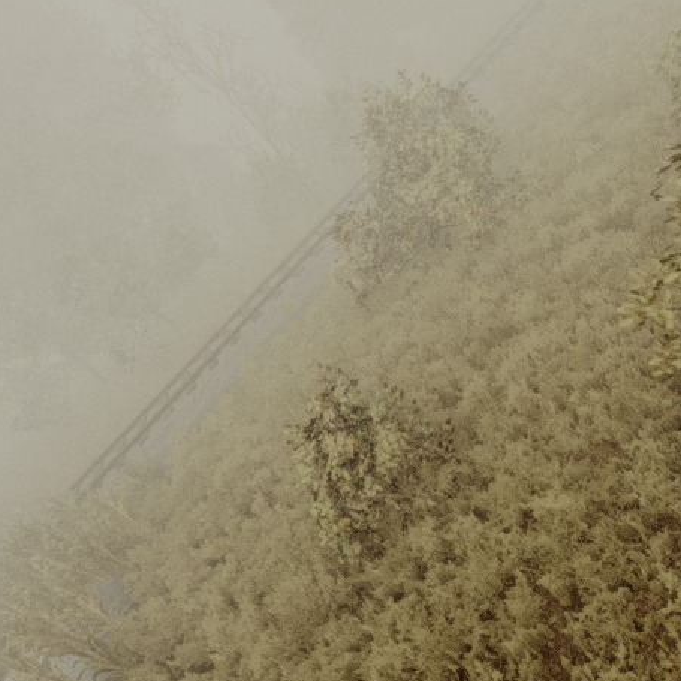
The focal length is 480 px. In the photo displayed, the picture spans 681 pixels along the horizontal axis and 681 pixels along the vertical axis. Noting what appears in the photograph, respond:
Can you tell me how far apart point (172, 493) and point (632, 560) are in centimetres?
970

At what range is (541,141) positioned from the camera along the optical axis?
11.5 m

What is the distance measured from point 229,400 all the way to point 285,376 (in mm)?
1913

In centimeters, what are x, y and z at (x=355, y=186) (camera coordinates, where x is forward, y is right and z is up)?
(1856, 61, 595)

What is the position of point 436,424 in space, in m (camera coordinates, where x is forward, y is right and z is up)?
(7.46, 1.51, -1.32)

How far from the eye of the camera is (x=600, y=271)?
7368mm

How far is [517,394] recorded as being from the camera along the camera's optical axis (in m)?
6.53

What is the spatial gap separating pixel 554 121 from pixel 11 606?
17.2 metres

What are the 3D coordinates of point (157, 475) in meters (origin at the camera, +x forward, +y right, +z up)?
(13.57, -5.12, -3.80)

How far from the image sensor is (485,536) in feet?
18.7

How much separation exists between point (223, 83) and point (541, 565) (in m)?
20.3

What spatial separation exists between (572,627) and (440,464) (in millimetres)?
2373

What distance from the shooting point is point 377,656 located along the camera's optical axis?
5272 millimetres

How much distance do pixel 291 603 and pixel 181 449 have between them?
7.98 meters

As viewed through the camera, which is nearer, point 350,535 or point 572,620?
point 572,620

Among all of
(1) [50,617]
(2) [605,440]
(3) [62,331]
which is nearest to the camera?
(2) [605,440]

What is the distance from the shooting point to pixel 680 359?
4961 millimetres

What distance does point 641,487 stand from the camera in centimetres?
475

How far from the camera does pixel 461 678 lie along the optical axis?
5.01 meters

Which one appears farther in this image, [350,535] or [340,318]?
[340,318]

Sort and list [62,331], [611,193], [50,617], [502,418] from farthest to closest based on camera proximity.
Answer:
[62,331], [50,617], [611,193], [502,418]

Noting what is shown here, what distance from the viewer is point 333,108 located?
1992 centimetres

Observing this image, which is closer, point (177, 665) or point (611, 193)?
point (177, 665)
